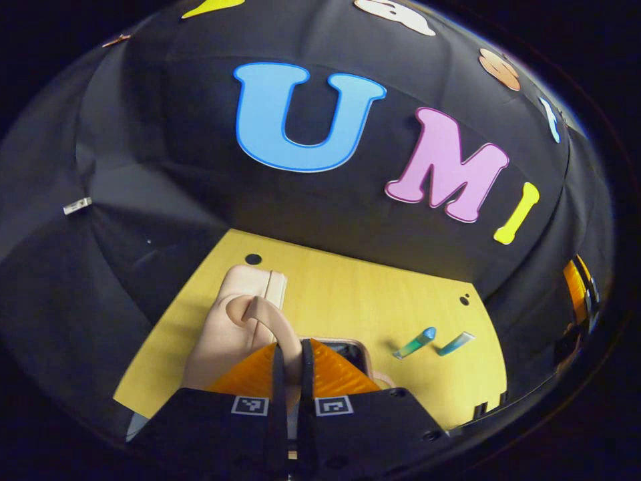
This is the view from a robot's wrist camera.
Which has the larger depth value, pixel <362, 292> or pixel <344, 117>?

pixel <362, 292>

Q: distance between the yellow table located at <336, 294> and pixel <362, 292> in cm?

9

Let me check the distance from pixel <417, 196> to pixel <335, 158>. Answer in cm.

26

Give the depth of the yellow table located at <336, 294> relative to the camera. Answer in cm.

64

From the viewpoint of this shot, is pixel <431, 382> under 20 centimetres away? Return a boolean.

false

